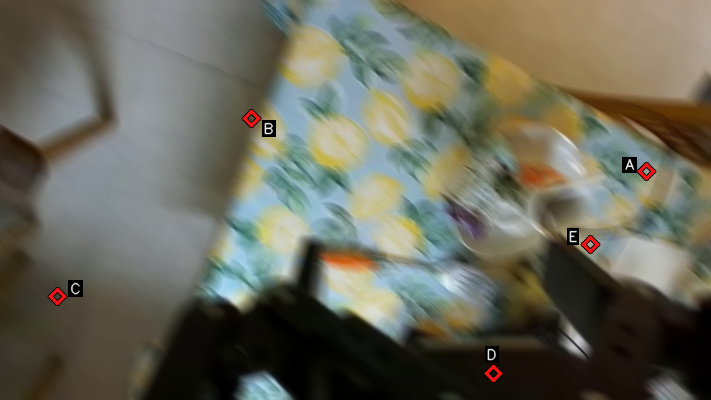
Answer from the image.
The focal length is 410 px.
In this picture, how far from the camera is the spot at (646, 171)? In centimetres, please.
Depth: 66.7 centimetres.
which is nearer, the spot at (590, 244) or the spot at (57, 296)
It's the spot at (590, 244).
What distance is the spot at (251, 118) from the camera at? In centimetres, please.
Somewhere near 129.2 centimetres.
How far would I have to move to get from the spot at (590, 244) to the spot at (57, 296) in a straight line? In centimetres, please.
Best guess: 161.6 centimetres.
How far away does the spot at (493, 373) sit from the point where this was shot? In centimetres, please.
About 8.7 centimetres.
